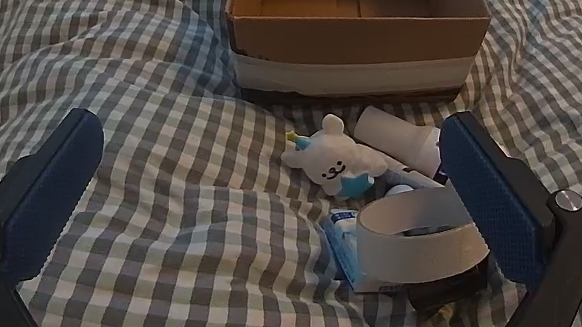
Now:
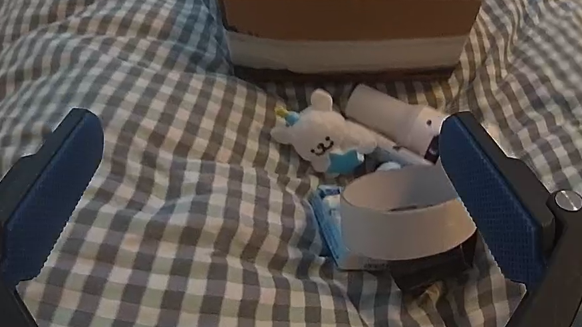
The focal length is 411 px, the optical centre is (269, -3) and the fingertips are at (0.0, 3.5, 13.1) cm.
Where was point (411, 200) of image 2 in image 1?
[423, 223]
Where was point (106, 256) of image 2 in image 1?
[123, 287]
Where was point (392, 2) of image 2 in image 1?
[399, 24]
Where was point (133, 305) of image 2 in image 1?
out of view
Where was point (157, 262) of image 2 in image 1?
[177, 291]
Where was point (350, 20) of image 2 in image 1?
[358, 43]
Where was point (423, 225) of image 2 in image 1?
[437, 249]
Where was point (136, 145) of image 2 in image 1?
[148, 173]
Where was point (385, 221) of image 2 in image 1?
[400, 245]
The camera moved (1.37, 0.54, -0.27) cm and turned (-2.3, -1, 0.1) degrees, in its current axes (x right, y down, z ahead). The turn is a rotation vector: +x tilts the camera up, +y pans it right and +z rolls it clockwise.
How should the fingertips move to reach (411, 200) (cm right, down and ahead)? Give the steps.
Match in image 1: (423, 223)
Lens distortion: too large to triangulate
Depth by eye ~ 20.7 cm
Right of the camera ~ 8.2 cm
Down from the camera ~ 11.8 cm
Offset = (right, down, depth) - fingertips = (8.2, 11.8, 20.7) - (0.0, 3.5, 13.1) = (8.2, 8.3, 7.6) cm
Is that point where the fingertips would close? no
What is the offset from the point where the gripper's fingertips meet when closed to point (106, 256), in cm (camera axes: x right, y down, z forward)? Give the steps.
Match in image 1: (123, 287)
Lens distortion: too large to triangulate
Depth by eye ~ 16.0 cm
Right of the camera ~ -8.0 cm
Down from the camera ~ 12.7 cm
Offset = (right, down, depth) - fingertips = (-8.0, 12.7, 16.0) - (0.0, 3.5, 13.1) = (-8.0, 9.2, 2.9) cm
Is that point where the fingertips would close? no
